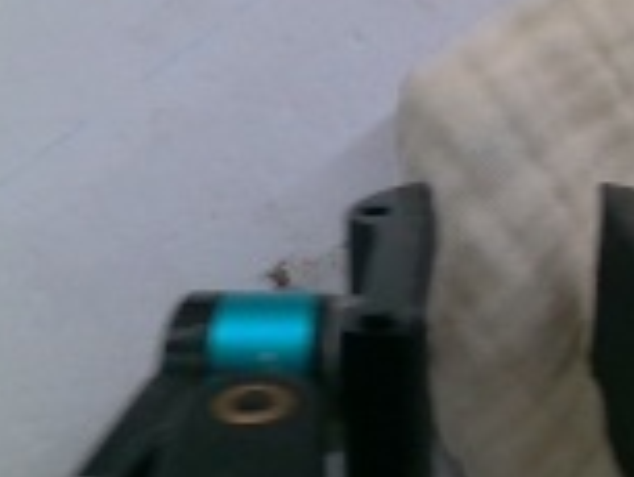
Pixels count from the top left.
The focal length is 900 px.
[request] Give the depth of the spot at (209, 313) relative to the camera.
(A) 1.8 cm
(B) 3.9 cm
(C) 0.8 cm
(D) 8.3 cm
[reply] D
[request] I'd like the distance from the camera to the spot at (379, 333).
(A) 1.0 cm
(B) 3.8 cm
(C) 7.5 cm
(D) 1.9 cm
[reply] C
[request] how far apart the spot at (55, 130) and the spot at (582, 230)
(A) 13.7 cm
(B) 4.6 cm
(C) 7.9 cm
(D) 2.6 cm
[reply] C
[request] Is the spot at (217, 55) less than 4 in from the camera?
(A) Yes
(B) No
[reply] B
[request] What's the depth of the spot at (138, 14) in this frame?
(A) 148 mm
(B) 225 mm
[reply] A
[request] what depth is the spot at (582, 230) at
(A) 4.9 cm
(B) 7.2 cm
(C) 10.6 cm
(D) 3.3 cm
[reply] C
